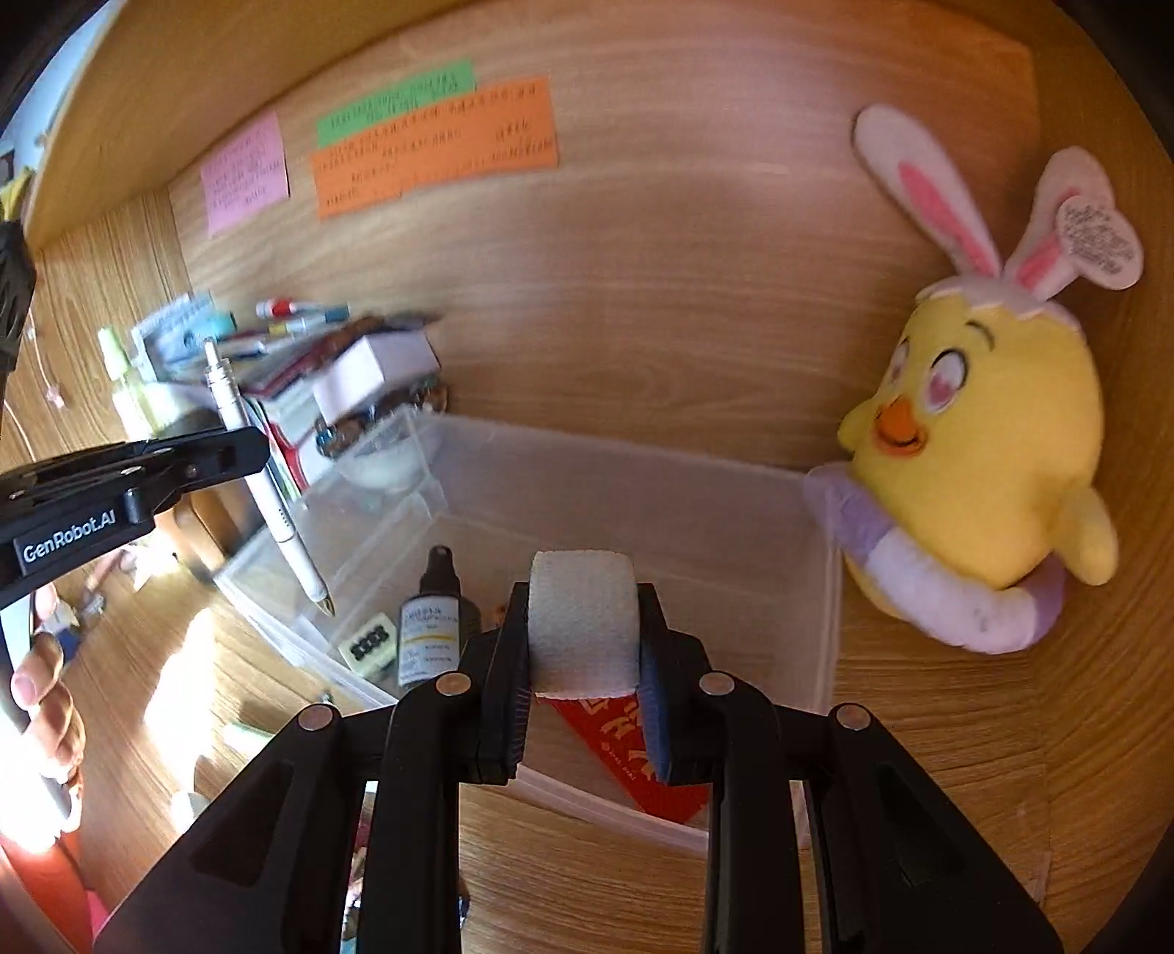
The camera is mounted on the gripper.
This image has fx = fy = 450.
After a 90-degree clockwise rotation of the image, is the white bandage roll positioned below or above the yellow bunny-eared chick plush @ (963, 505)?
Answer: above
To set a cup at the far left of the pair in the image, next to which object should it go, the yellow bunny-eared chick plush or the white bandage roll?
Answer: the white bandage roll
